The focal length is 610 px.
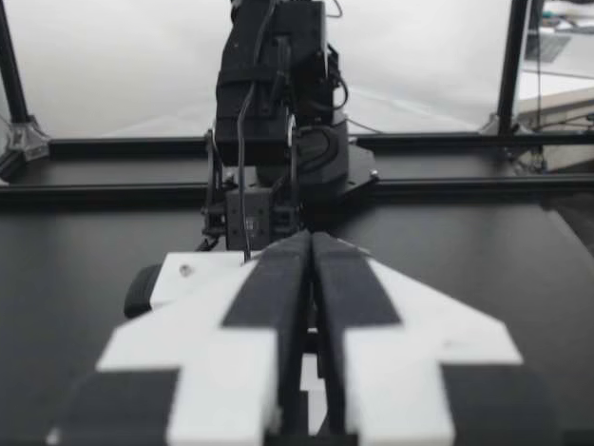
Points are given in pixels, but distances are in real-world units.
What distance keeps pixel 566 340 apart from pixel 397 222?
0.242m

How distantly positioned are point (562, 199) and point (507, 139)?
0.564 ft

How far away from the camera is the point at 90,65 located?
0.920 metres

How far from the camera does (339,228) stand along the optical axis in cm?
69.1

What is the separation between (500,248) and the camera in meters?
0.644

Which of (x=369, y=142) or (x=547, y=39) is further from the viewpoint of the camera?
(x=547, y=39)

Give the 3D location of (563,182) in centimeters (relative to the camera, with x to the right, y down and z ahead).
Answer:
(33.5, -5.2, 75.3)

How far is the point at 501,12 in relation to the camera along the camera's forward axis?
85.4 cm

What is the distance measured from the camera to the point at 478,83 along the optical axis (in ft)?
3.004

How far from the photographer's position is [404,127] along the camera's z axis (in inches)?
38.07

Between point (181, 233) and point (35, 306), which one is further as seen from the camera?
point (181, 233)

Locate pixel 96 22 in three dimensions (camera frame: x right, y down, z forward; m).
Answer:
(-0.293, -0.294, 0.896)

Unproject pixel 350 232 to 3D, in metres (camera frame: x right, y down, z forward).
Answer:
(0.060, 0.011, 0.682)

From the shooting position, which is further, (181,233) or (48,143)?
(48,143)

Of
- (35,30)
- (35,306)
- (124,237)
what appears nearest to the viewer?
(35,306)

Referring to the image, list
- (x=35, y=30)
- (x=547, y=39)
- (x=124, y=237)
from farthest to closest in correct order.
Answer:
(x=547, y=39)
(x=35, y=30)
(x=124, y=237)

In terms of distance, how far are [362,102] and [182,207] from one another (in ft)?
1.319

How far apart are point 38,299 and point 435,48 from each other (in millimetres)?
657

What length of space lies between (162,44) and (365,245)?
50.2 centimetres

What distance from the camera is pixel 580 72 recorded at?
114.6cm

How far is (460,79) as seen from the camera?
924 millimetres

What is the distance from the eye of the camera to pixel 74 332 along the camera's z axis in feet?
1.782

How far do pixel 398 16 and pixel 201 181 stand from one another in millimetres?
392
